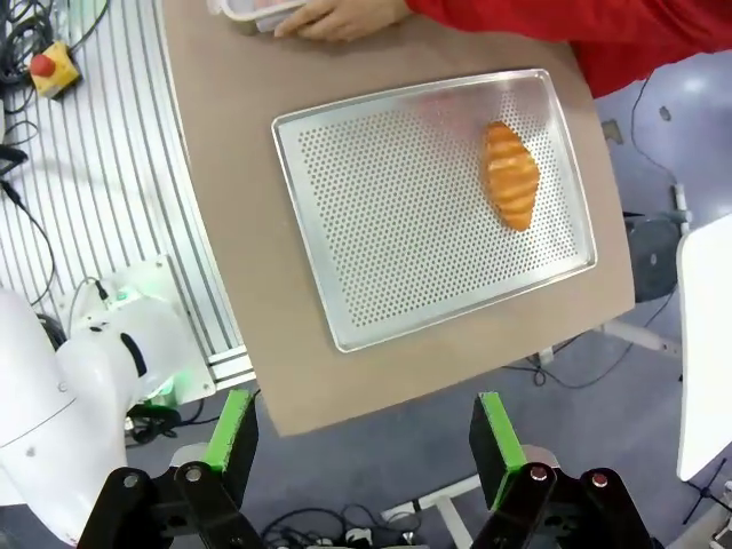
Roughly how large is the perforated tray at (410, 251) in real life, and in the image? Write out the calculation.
Real size ≈ 30.9 cm
Edge pixels: (407, 88), (470, 310)
Size in the image = √((470 - 407)² + (310 - 88)²) = 231 px
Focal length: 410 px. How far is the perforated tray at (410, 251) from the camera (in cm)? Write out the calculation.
Depth = focal length × real size / size in the image = 410 × 30.9 / 231 = 54.8 cm
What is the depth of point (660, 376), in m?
1.686
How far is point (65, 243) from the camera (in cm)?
57.9
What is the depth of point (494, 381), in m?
1.554
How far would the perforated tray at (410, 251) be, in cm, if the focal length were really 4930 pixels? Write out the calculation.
Depth = focal length × real size / size in the image = 4930 × 30.9 / 231 = 659.5 cm
